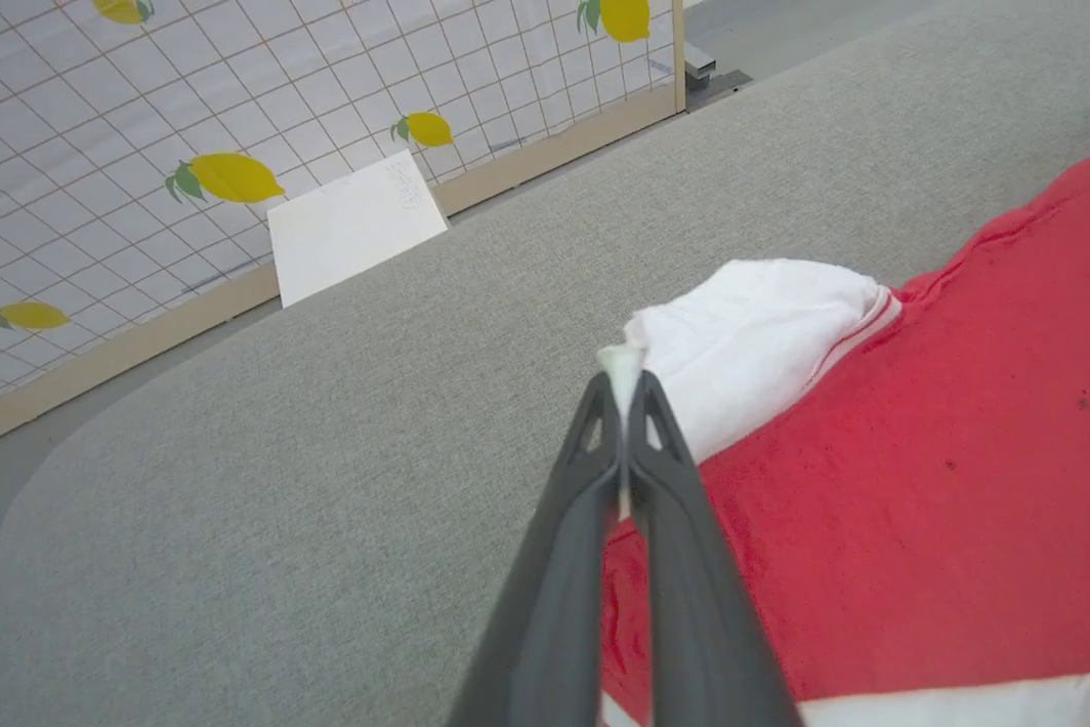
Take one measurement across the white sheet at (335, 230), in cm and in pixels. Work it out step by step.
Physical size ≈ 22.8 cm
Opposite edges: (274, 259), (428, 187)
Size in pixels = √((428 - 274)² + (259 - 187)²) = 170 px
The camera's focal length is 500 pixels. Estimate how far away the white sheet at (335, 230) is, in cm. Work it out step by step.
Depth = focal length × physical size / size in pixels = 500 × 22.8 / 170 = 67.1 cm
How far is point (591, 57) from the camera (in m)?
0.773
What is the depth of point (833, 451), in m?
0.198
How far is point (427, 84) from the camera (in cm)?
69.1
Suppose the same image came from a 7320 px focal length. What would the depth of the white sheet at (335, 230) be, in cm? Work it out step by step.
Depth = focal length × physical size / size in pixels = 7320 × 22.8 / 170 = 981.7 cm
